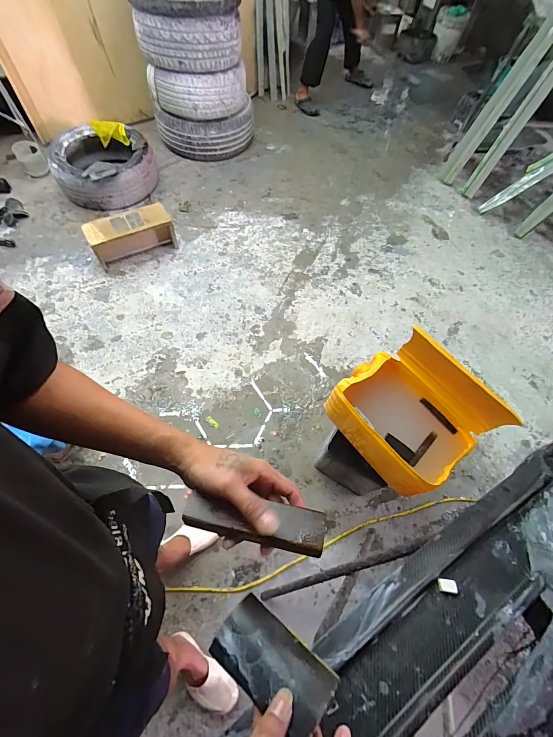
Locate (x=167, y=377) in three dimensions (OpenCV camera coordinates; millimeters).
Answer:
(-512, 42, 1538)

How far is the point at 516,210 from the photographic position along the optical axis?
7.394 ft

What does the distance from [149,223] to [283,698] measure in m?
1.939

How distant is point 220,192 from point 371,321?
1363 mm

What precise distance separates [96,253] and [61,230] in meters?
0.438

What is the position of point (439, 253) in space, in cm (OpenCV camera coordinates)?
(101.7, -71.9, 204.4)

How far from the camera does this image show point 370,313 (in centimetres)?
179.5

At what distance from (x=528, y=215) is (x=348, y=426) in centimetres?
217.8

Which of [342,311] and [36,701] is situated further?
[342,311]

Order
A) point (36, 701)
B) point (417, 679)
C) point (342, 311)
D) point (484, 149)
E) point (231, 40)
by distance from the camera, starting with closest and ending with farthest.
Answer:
point (36, 701) < point (417, 679) < point (342, 311) < point (231, 40) < point (484, 149)

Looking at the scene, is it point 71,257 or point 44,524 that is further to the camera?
point 71,257

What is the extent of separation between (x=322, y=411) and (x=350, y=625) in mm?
1027

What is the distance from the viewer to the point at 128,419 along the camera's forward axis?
373 millimetres

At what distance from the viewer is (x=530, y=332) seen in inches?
72.10

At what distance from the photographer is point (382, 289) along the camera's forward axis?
1881 millimetres

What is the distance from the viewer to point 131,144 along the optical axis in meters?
2.165

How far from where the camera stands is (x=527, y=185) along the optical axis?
205.8 centimetres

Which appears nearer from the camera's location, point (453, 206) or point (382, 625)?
point (382, 625)

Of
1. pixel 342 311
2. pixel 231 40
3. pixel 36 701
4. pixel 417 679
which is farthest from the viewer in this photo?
pixel 231 40

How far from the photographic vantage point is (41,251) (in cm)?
196.1

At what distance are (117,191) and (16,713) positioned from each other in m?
2.393

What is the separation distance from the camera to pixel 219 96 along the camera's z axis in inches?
82.87

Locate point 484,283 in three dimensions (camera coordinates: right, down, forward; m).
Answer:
(1.252, -0.512, 1.976)
